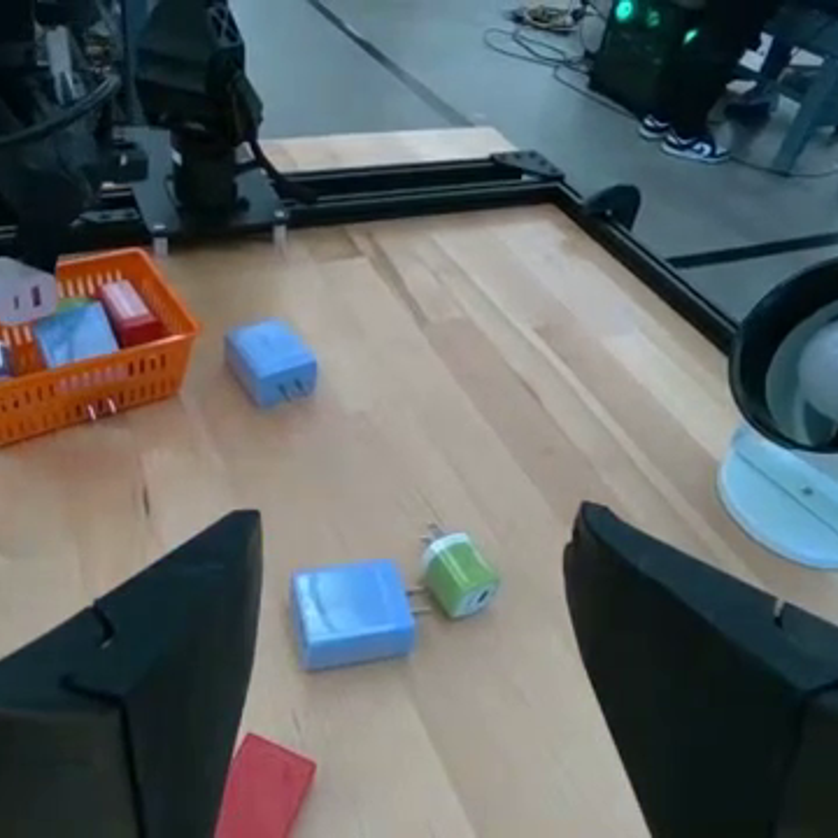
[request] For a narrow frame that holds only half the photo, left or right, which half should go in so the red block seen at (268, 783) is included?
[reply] left
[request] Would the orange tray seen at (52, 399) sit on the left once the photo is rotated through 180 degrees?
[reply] no
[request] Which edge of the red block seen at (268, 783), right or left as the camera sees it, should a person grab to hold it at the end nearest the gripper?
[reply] right
